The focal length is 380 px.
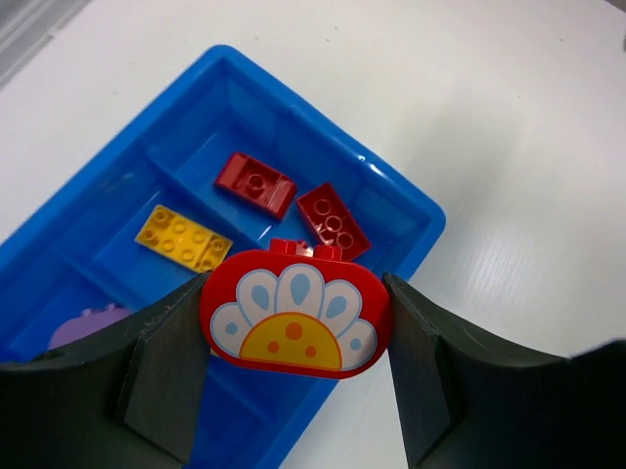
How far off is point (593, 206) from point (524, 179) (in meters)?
0.074

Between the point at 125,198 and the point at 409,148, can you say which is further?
the point at 409,148

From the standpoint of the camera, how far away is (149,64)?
0.336 meters

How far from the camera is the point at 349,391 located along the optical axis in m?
0.298

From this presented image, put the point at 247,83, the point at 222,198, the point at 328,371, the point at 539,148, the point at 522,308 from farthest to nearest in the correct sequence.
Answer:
the point at 539,148 → the point at 522,308 → the point at 222,198 → the point at 247,83 → the point at 328,371

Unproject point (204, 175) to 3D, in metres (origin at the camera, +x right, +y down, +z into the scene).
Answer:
(-0.092, -0.049, 0.315)

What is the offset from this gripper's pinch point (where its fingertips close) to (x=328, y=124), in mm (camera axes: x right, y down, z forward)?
(14, -93, 107)

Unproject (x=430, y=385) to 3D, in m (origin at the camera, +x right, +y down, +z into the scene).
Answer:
(0.026, 0.034, 0.087)

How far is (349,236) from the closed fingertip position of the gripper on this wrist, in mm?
152

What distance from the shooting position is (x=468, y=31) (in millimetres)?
395

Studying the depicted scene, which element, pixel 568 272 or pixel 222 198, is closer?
pixel 222 198

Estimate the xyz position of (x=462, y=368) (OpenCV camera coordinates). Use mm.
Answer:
(26, 24, 68)

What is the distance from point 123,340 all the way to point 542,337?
13.77 inches

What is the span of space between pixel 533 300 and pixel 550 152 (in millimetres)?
149

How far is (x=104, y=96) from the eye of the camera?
0.323 m

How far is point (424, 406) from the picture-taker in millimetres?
92

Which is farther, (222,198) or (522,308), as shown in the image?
(522,308)

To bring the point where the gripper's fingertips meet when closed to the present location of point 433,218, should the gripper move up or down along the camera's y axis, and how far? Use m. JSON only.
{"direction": "up", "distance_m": 0.029}

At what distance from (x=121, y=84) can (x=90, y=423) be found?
0.336 meters

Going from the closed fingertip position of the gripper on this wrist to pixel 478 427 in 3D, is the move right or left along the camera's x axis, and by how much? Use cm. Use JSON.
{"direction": "right", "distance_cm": 3.4}

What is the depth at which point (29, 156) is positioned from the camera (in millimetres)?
303

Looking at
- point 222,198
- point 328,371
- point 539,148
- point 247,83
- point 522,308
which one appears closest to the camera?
point 328,371

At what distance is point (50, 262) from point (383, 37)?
346 millimetres

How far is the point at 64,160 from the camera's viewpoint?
30.6 cm

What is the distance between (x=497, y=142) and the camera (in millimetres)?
369

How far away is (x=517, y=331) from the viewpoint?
0.328 metres

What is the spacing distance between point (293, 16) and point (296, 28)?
0.048 feet
